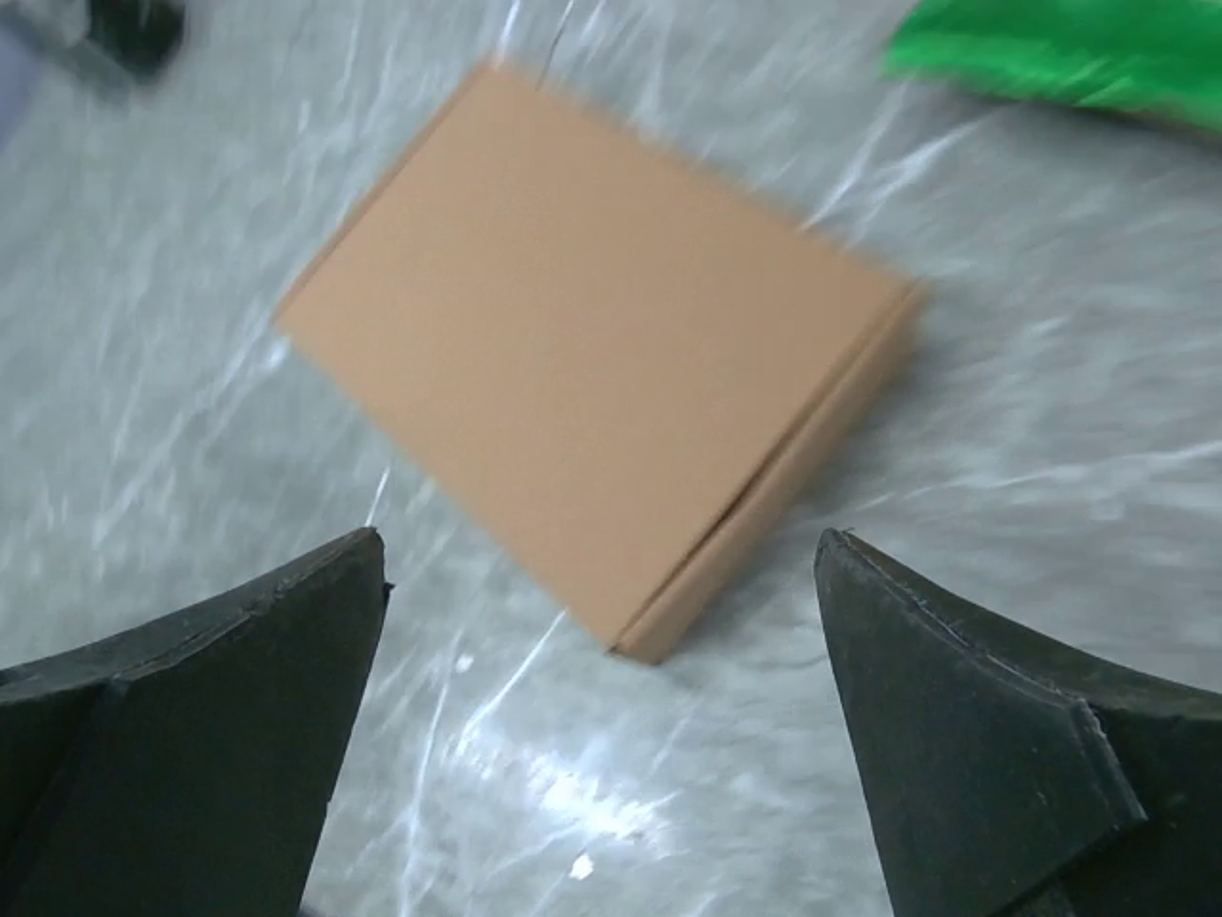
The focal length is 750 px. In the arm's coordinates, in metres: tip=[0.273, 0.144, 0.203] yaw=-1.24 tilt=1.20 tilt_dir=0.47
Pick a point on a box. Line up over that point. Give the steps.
Box: at (621, 358)
Spot straight below the gripper: (767, 626)
Error right in the picture ~ -0.045 m
Error up in the picture ~ 0.106 m
Picture right, in the arm's axes = (cos(yaw), sin(yaw)) = (cos(-1.24), sin(-1.24)) = (0.325, -0.946)
Picture up, in the arm's axes = (-sin(yaw), cos(yaw)) = (0.946, 0.325)
Move = error right * picture right + error up * picture up = -0.045 * (0.325, -0.946) + 0.106 * (0.946, 0.325) = (0.086, 0.077) m
Goal = tip + move = (0.273, 0.144) + (0.086, 0.077) = (0.359, 0.221) m
Distance to move = sqrt(0.086**2 + 0.077**2) = 0.115 m
Lined up to begin with (within 0.02 m)? 0.115 >= 0.02, so no
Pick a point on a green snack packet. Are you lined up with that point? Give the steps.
Green snack packet: at (1121, 56)
Spot straight below the gripper: (767, 626)
Error right in the picture ~ 0.155 m
Error up in the picture ~ 0.204 m
Picture right, in the arm's axes = (cos(yaw), sin(yaw)) = (cos(-1.24), sin(-1.24)) = (0.325, -0.946)
Picture up, in the arm's axes = (-sin(yaw), cos(yaw)) = (0.946, 0.325)
Move = error right * picture right + error up * picture up = 0.155 * (0.325, -0.946) + 0.204 * (0.946, 0.325) = (0.243, -0.080) m
Goal = tip + move = (0.273, 0.144) + (0.243, -0.080) = (0.516, 0.064) m
Distance to move = sqrt(0.243**2 + (-0.080)**2) = 0.256 m
Lined up (within 0.02 m)? 0.256 >= 0.02, so no
